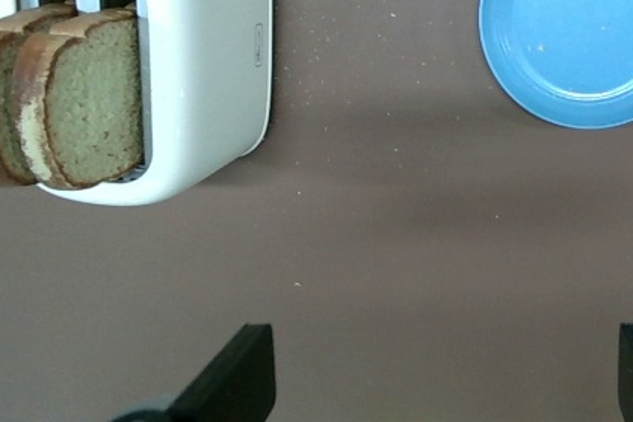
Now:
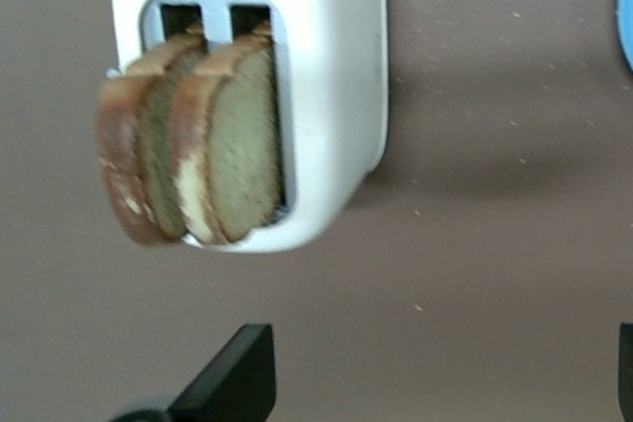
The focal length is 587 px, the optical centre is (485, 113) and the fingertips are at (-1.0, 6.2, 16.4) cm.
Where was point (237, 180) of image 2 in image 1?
[85, 131]
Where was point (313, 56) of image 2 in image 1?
[171, 31]
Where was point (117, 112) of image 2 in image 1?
out of view
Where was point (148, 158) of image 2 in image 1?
[0, 104]
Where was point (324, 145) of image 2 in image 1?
[180, 112]
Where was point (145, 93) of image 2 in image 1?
[0, 46]
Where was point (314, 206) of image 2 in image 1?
[170, 166]
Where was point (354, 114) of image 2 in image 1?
[219, 88]
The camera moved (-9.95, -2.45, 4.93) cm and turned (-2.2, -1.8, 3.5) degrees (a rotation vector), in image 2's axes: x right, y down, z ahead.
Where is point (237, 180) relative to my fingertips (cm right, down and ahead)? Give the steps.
In image 1: (85, 131)
Lens distortion: small
Corrected for the turn = (85, 131) rotated by (2.2, 1.8, -3.5) degrees = (113, 132)
Shift in x = 113 - 237 = -124 px
Pixels from centre = 113 - 485 = -372 px
Depth = (focal length · move right - pixels from centre · move ahead) / shift = (587 · (-9.95) - (-372) · 4.93) / (-124) = (-5840.65 - (-1833.96)) / (-124) = -4006.69 / (-124) = 32.3 cm
Right of the camera = (x - centre x) · depth / focal length = (237 - 485) · 32.3 / 587 = -13.6 cm
Down from the camera = (y - centre y) · depth / focal length = (180 - 113) · 32.3 / 587 = 3.7 cm
From the fingertips = (right, down, depth) - fingertips = (-13.6, 3.7, 32.3) - (-1.0, 6.2, 16.4) = (-12.6, -2.5, 15.9) cm
If I closed now, would that point be between the fingertips? no
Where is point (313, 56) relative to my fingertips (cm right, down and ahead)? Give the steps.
In image 1: (171, 31)
Lens distortion: small
Corrected for the turn = (171, 31) rotated by (2.2, 1.8, -3.5) degrees = (188, 28)
Shift in x = 188 - 313 = -125 px
Pixels from centre = 188 - 485 = -297 px
Depth = (focal length · move right - pixels from centre · move ahead) / shift = (587 · (-9.95) - (-297) · 4.93) / (-125) = (-5840.65 - (-1464.21)) / (-125) = -4376.44 / (-125) = 35.0 cm
Right of the camera = (x - centre x) · depth / focal length = (313 - 485) · 35.0 / 587 = -10.3 cm
Down from the camera = (y - centre y) · depth / focal length = (56 - 113) · 35.0 / 587 = -3.4 cm
From the fingertips = (right, down, depth) - fingertips = (-10.3, -3.4, 35.0) - (-1.0, 6.2, 16.4) = (-9.3, -9.6, 18.6) cm
If I closed now, would that point be between the fingertips? no
